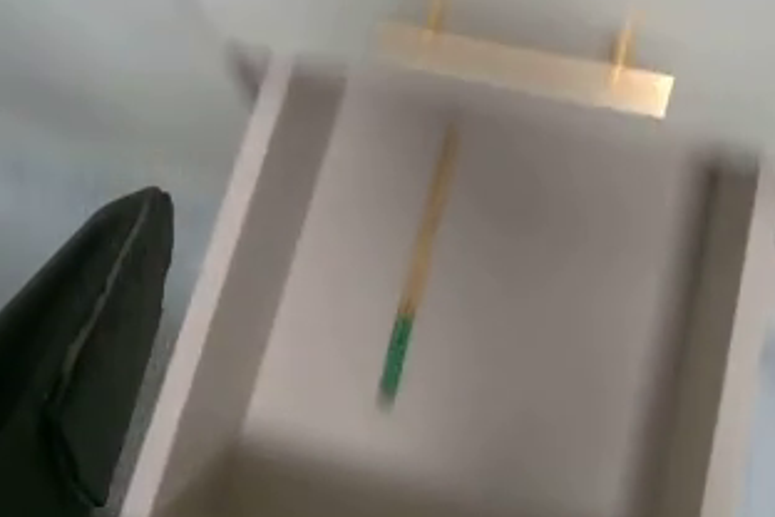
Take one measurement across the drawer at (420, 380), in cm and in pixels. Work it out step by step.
True span ≈ 32.7 cm
Edges: (183, 331), (744, 449)
Apparent span = √((744 - 183)² + (449 - 331)²) = 573 px
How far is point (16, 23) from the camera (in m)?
0.445
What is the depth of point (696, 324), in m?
0.580
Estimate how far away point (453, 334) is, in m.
0.612
